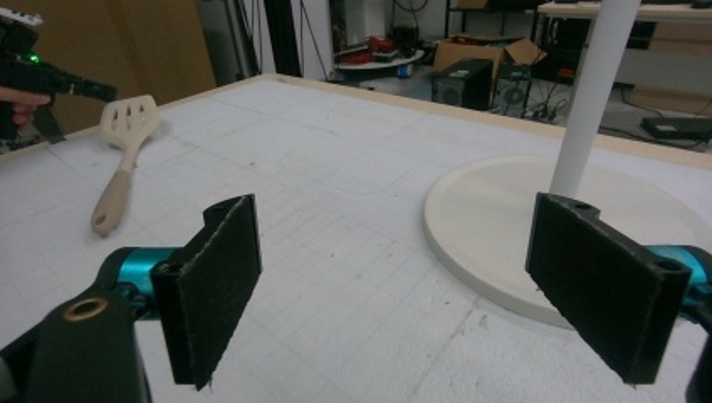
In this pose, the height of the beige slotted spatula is 0.038 m.
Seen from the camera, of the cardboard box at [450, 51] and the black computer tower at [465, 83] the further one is the cardboard box.
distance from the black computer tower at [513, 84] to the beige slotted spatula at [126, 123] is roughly 1.622 m
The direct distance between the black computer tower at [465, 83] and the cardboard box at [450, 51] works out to 1.080 m.
